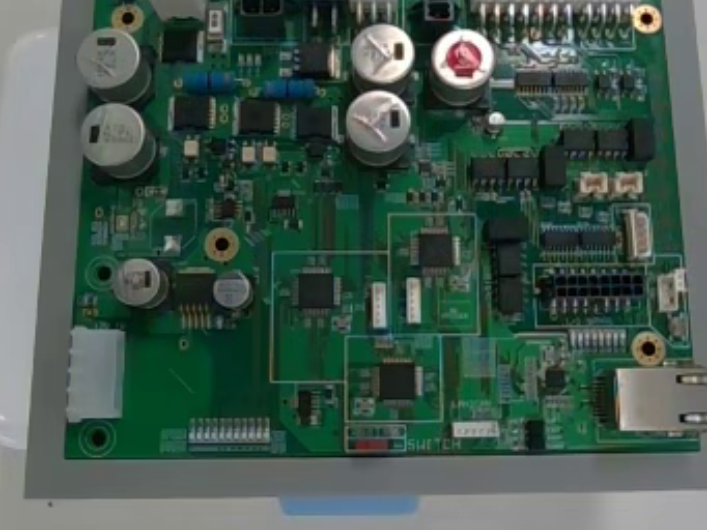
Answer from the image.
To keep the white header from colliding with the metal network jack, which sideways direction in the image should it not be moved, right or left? Right.
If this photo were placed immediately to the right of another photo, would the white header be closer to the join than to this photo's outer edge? Yes.
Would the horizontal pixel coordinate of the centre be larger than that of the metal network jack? No.
